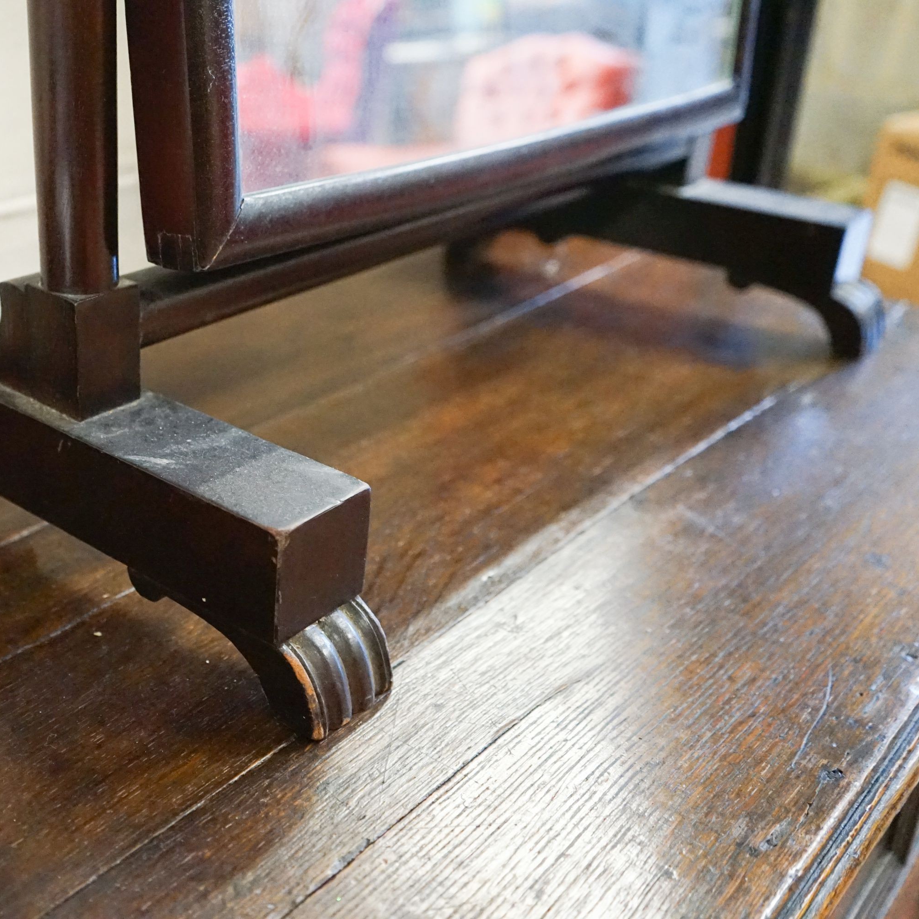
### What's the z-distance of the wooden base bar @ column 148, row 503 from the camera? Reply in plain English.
The wooden base bar @ column 148, row 503 sits about 54.8 cm away.

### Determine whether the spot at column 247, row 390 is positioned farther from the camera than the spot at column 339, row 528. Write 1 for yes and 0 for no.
1

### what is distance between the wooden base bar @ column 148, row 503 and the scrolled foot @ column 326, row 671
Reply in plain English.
Around 8.1 cm, point to point.

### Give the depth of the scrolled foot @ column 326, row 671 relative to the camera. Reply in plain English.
Looks like 53.2 cm.

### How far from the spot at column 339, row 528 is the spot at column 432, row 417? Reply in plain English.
It comes to 24.8 cm.

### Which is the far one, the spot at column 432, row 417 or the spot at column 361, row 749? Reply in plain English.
The spot at column 432, row 417 is more distant.

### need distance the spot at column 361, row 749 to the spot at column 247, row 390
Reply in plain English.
Looks like 28.6 cm.

